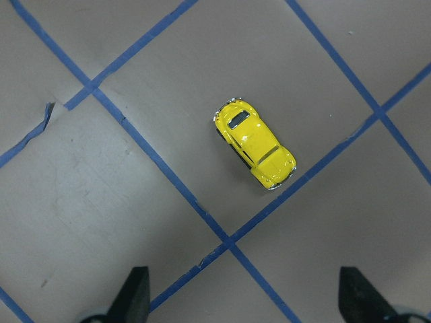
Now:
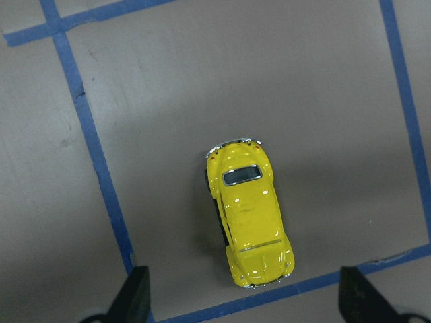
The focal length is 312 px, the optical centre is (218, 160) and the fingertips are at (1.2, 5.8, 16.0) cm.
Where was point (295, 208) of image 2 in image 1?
[281, 127]
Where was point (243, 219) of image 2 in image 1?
[250, 142]
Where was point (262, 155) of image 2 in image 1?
[245, 104]
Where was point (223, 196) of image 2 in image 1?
[233, 135]
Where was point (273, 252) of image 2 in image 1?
[278, 157]
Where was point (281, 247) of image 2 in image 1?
[281, 152]
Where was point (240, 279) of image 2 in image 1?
[267, 183]
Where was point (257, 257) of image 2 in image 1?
[270, 164]
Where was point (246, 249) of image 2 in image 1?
[261, 160]
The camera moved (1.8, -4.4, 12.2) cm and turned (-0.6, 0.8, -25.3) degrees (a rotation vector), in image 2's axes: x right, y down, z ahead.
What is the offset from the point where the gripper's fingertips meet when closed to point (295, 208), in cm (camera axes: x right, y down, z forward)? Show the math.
In image 1: (281, 127)
Lens distortion: small
Corrected for the turn = (281, 127) rotated by (0.6, -0.8, 25.3) degrees = (285, 153)
Parallax in y = 153 − 208 = -55 px
Pixels from centre = 153 − 160 = -7 px
Depth = (focal length × move down − pixels from centre × move ahead) / parallax = (312 × (-4.4) − (-7) × 12.2) / (-55) = (-1372.8 − (-85.4)) / (-55) = -1287.4 / (-55) = 23.4 cm
Right of the camera = (x − centre x) × depth / focal length = (295 − 218) × 23.4 / 312 = 5.8 cm
Down from the camera = (y − centre y) × depth / focal length = (208 − 160) × 23.4 / 312 = 3.6 cm
From the fingertips = (right, down, depth) − fingertips = (5.8, 3.6, 23.4) − (1.2, 5.8, 16.0) = (4.6, -2.2, 7.4) cm
Is that point where the fingertips would close? no
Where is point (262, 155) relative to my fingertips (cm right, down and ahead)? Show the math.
In image 1: (245, 104)
Lens distortion: small
Corrected for the turn = (245, 104) rotated by (0.6, -0.8, 25.3) degrees = (263, 117)
Parallax in y = 117 − 155 = -38 px
Pixels from centre = 117 − 160 = -43 px
Depth = (focal length × move down − pixels from centre × move ahead) / parallax = (312 × (-4.4) − (-43) × 12.2) / (-38) = (-1372.8 − (-524.6)) / (-38) = -848.2 / (-38) = 22.3 cm
Right of the camera = (x − centre x) × depth / focal length = (262 − 218) × 22.3 / 312 = 3.1 cm
Down from the camera = (y − centre y) × depth / focal length = (155 − 160) × 22.3 / 312 = -0.4 cm
From the fingertips = (right, down, depth) − fingertips = (3.1, -0.4, 22.3) − (1.2, 5.8, 16.0) = (1.9, -6.2, 6.3) cm
Is that point where the fingertips would close? no
